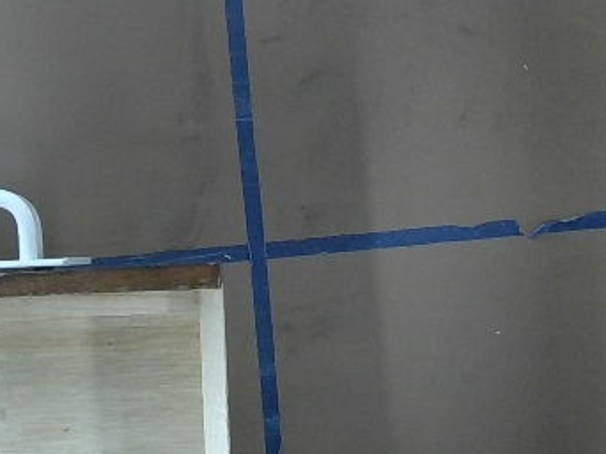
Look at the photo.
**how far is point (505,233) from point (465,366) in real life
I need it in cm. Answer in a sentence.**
distance from point (465,366) to point (505,233) is roughly 8.3 cm

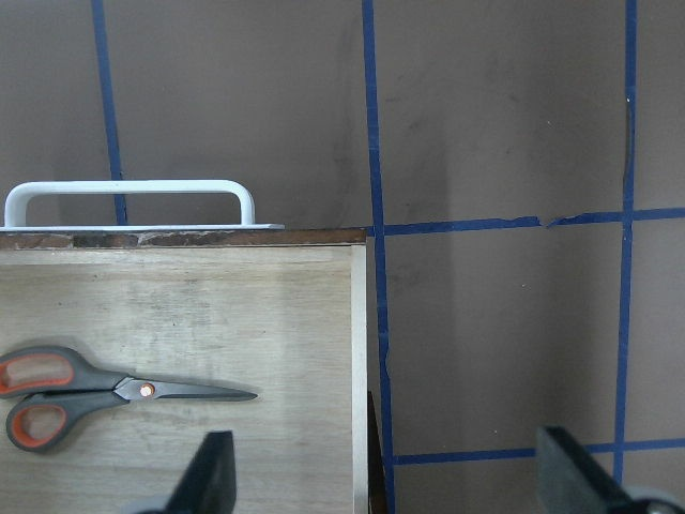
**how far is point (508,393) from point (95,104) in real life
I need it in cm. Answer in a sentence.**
distance from point (95,104) to point (508,393) is roughly 48.7 cm

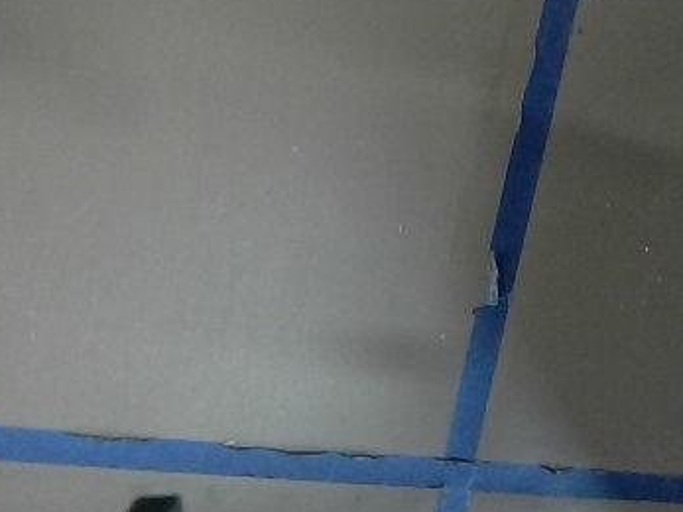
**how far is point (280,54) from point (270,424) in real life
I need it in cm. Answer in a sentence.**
distance from point (270,424) to point (280,54) is roughly 10.5 cm

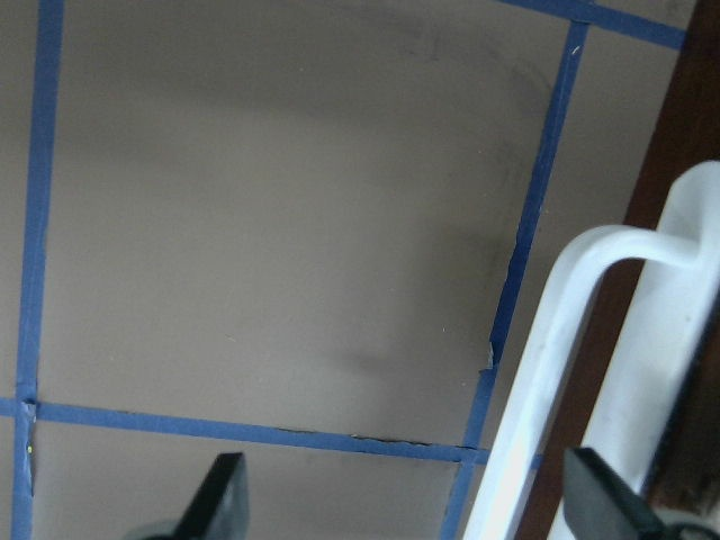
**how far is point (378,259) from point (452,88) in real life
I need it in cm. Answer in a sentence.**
distance from point (452,88) to point (378,259) is roughly 9.2 cm

